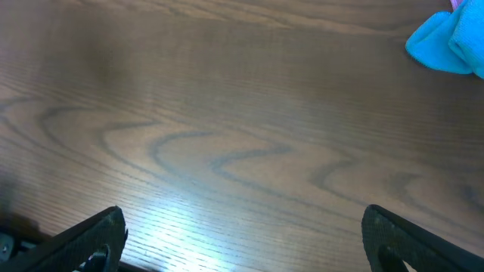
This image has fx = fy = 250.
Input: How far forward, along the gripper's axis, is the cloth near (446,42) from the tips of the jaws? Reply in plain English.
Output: Measured along the approach axis, the fingertips are short of the cloth near (446,42) by 24.8 cm.
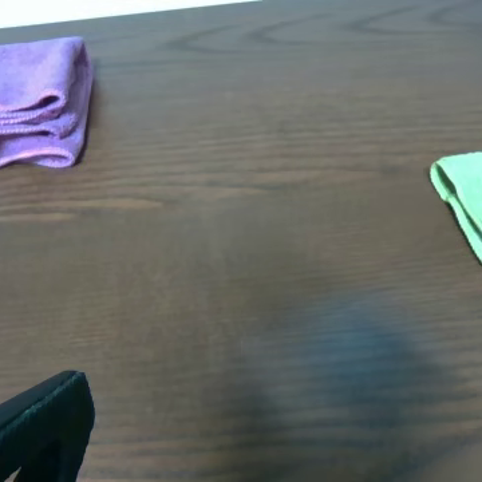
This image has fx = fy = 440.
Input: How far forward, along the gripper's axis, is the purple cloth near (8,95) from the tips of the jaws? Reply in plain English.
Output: Measured along the approach axis, the fingertips are short of the purple cloth near (8,95) by 27.7 cm.
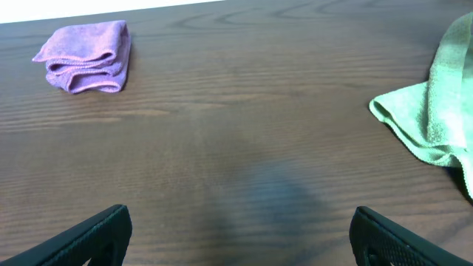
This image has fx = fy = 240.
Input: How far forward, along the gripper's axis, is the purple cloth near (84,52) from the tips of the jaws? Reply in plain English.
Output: Measured along the approach axis, the fingertips are short of the purple cloth near (84,52) by 27.7 cm.
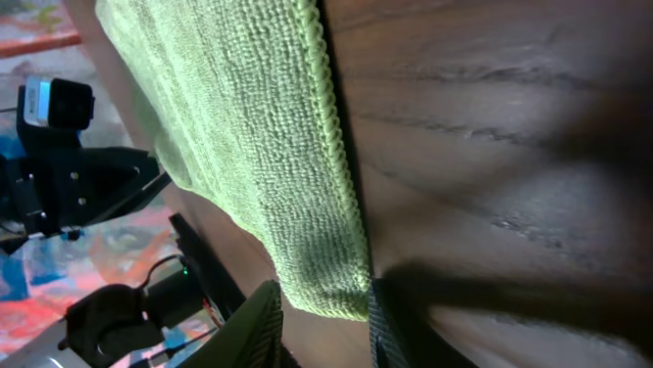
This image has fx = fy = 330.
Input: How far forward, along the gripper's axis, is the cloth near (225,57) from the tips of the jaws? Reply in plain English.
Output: Measured along the approach axis, the fingertips are short of the cloth near (225,57) by 0.9 cm.
